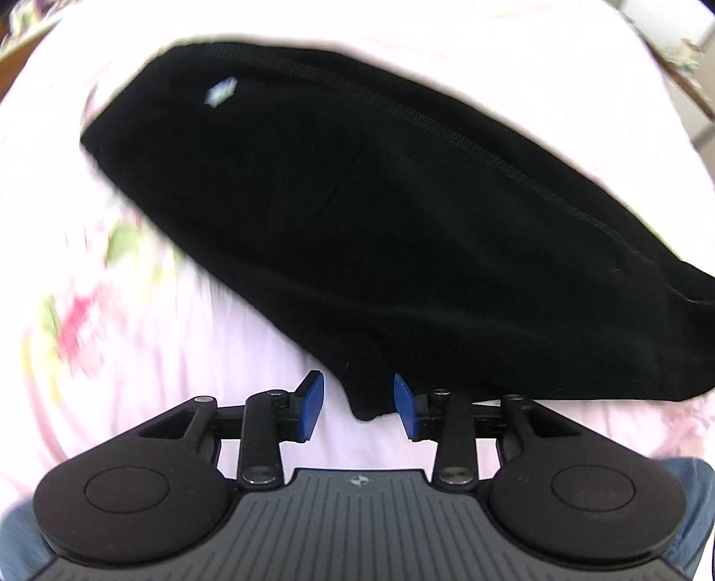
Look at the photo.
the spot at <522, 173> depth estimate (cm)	25.4
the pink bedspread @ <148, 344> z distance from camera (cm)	17.8
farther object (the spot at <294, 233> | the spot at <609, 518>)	spot at <294, 233>
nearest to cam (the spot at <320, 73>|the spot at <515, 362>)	spot at <515, 362>
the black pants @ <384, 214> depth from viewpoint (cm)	21.9
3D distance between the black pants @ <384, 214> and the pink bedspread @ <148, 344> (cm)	17.6
